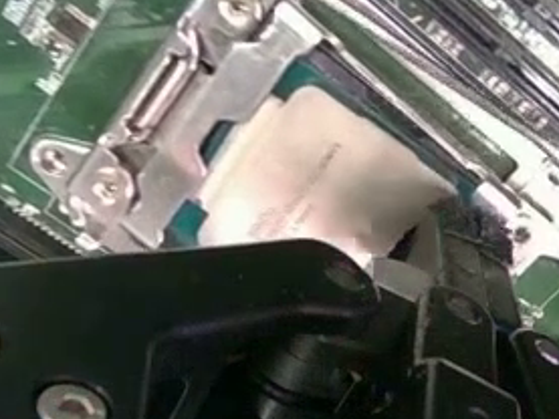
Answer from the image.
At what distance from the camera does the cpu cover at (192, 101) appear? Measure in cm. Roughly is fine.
Approximately 16 centimeters.
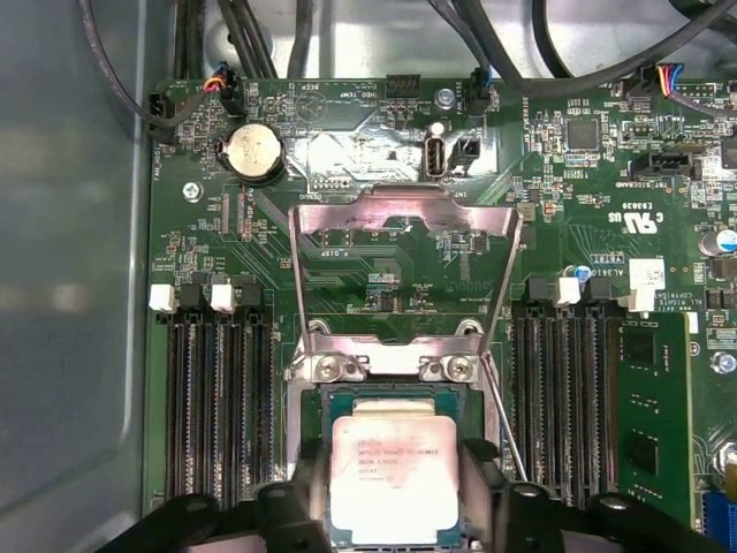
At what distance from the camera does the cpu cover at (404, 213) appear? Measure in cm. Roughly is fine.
Approximately 17 centimeters.
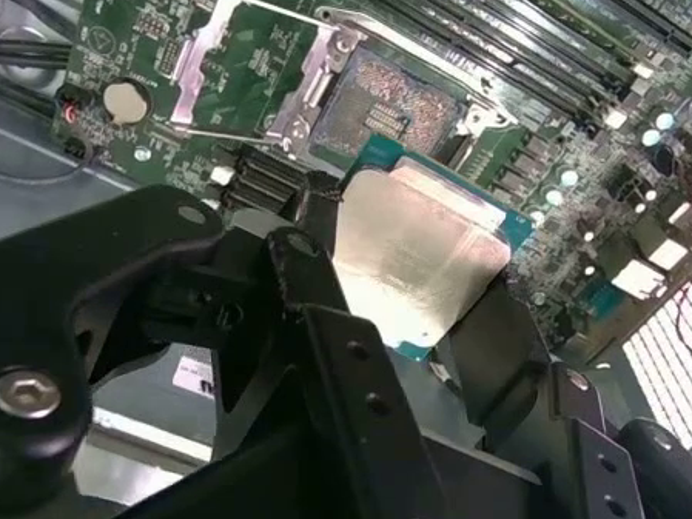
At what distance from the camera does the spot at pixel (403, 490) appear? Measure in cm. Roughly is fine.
Approximately 6 centimeters.
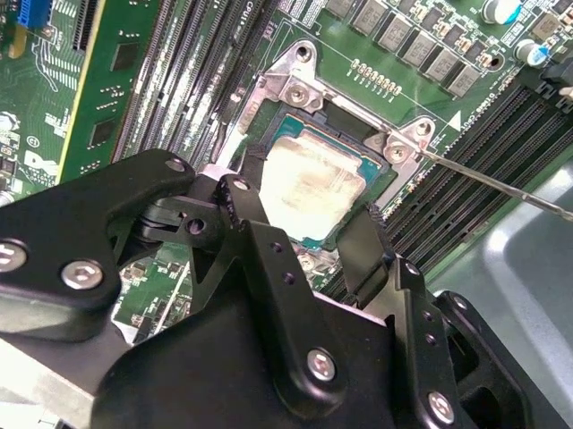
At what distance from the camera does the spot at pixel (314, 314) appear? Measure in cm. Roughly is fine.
Approximately 7 centimeters.
